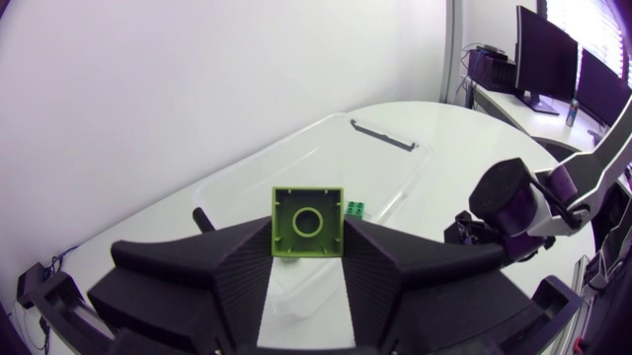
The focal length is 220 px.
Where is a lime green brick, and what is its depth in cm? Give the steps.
Location: (307, 222)
Edges: (307, 187), (307, 257)
Size in pixels = 257 - 187 = 70 px
Physical size ≈ 3.2 cm
Distance from the camera = focal length × physical size / size in pixels = 220 × 3.2 / 70 = 10.1 cm
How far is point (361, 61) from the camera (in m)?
0.734
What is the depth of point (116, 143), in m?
0.383
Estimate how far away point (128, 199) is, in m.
0.452
